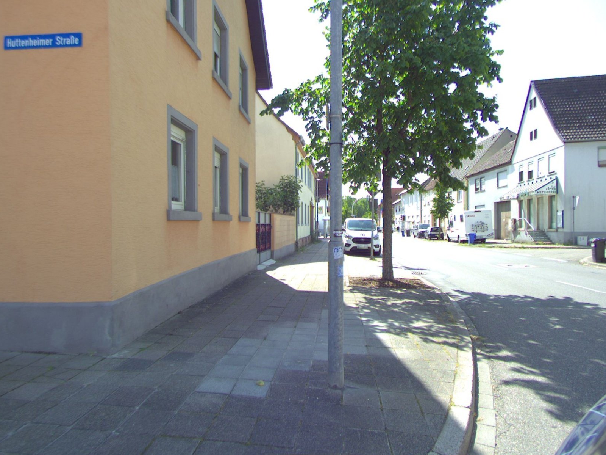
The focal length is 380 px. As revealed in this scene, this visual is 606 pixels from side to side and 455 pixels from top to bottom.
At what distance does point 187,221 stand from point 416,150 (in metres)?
6.12

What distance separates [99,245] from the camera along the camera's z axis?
13.2 ft

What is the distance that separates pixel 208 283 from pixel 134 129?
3467 mm

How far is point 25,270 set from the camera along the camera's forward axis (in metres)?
4.02

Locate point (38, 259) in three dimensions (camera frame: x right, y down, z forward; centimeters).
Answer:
(-283, 33, 401)

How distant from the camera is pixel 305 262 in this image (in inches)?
577

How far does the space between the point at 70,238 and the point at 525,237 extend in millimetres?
32189

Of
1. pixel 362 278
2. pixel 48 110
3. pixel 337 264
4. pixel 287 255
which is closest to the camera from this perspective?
pixel 48 110

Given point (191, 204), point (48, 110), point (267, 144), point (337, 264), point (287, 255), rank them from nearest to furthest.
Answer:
point (48, 110)
point (191, 204)
point (337, 264)
point (287, 255)
point (267, 144)

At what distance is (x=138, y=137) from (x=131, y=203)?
0.82 meters

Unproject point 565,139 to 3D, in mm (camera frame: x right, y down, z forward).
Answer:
(17972, -5770, 25825)

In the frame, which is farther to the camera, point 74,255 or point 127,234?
point 127,234

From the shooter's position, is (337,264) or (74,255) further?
(337,264)

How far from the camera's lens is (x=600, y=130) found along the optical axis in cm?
2535

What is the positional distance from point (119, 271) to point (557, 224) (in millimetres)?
30984

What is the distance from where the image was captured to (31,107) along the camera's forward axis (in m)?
4.01

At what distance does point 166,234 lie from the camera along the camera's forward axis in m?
5.41

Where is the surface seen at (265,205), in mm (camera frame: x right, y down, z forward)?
(-2037, -1149, 20335)

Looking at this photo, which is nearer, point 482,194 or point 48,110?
point 48,110

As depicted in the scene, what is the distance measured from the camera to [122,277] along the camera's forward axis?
4224 millimetres

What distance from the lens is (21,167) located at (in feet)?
13.3

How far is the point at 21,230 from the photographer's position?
159 inches

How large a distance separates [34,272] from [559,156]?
103ft
